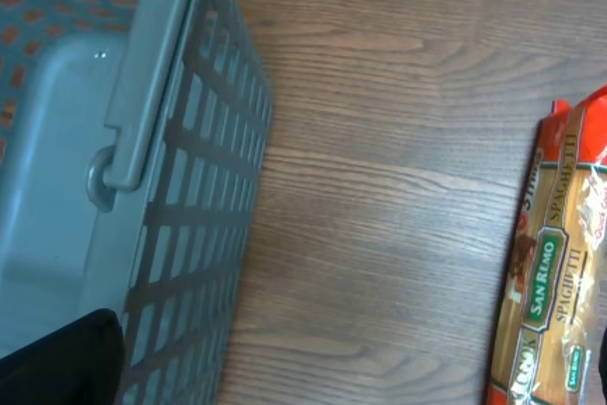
**How much distance separates the camera from the grey basket at 89,103?**
Its depth is about 17.4 inches.

**Must the jaws be moved left so they line up with the grey basket at 89,103? True or false?**
True.

